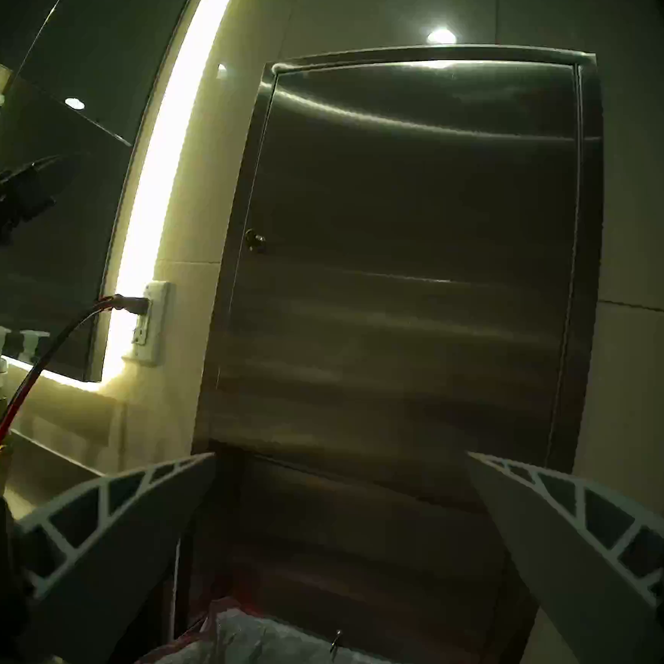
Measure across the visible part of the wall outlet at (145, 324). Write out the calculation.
True span ≈ 11.6 cm
Opposite edges: (139, 362), (153, 281)
Span in the image = sqrt((153 - 139)^2 + (362 - 281)^2) = 82 px
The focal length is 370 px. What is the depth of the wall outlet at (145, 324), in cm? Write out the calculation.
Distance from the camera = focal length * true span / span in the image = 370 * 11.6 / 82 = 52.3 cm
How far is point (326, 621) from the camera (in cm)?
45.5
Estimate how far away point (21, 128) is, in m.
0.59
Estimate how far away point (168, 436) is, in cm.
49.0
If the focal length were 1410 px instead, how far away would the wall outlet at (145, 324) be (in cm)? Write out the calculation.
Distance from the camera = focal length * true span / span in the image = 1410 * 11.6 / 82 = 199.5 cm
